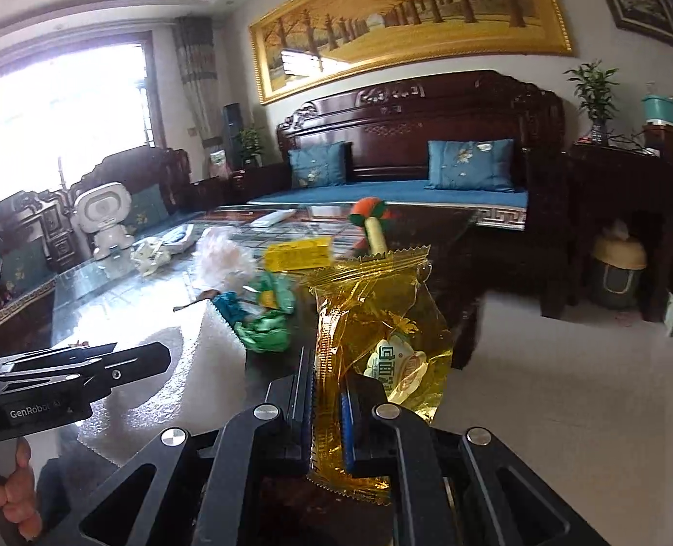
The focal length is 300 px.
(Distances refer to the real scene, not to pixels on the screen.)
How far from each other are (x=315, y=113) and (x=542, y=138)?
1590 mm

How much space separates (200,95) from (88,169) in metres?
1.206

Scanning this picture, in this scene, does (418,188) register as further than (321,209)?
Yes

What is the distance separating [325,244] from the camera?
19.91 inches

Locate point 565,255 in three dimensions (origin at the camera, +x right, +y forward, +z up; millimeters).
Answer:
(904, 919, 75)

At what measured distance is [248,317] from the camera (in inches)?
15.24

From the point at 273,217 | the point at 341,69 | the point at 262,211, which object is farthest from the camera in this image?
the point at 341,69

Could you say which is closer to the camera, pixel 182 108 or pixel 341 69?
pixel 341 69

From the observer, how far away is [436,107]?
1.505m

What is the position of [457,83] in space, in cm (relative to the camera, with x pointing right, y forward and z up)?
(70.9, 136.7, 108.9)

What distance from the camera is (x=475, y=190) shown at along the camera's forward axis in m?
1.369

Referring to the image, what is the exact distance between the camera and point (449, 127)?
1509mm

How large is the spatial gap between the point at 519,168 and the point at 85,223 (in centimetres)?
205.5

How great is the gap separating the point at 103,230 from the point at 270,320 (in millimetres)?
1121

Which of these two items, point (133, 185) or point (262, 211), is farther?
point (133, 185)

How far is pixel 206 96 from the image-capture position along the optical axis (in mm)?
2251

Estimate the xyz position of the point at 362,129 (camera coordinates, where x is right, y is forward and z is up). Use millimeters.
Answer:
(182, 1861, 970)

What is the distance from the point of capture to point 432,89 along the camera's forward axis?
1.472 metres

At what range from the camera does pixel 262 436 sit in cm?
6.8

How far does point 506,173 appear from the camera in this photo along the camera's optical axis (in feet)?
4.208

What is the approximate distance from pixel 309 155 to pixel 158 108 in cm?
149.9

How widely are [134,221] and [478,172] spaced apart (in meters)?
2.296

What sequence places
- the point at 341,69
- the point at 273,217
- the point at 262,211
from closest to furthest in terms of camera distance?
1. the point at 273,217
2. the point at 262,211
3. the point at 341,69
